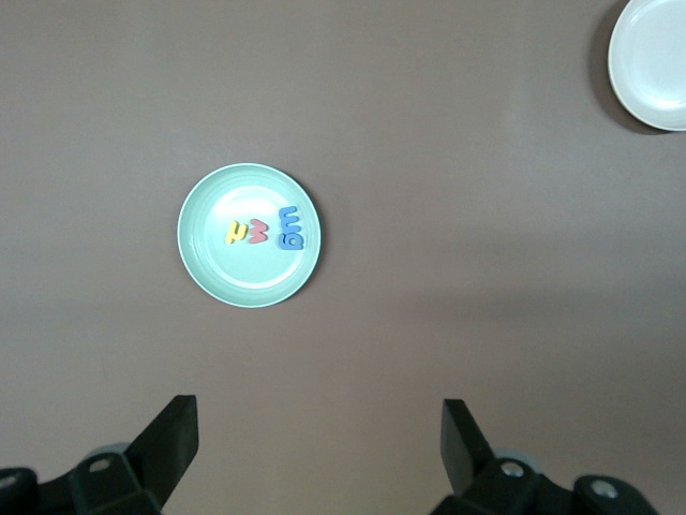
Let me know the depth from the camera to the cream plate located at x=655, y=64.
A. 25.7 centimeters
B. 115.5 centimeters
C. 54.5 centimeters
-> C
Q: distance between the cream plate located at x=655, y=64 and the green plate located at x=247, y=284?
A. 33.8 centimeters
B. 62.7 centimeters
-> B
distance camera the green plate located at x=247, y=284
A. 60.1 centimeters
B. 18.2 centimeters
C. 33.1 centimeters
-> A
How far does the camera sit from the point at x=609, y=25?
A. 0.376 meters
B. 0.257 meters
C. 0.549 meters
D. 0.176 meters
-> C
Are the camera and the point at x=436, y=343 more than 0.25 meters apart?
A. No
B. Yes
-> B
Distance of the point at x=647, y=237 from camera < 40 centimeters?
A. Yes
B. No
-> B
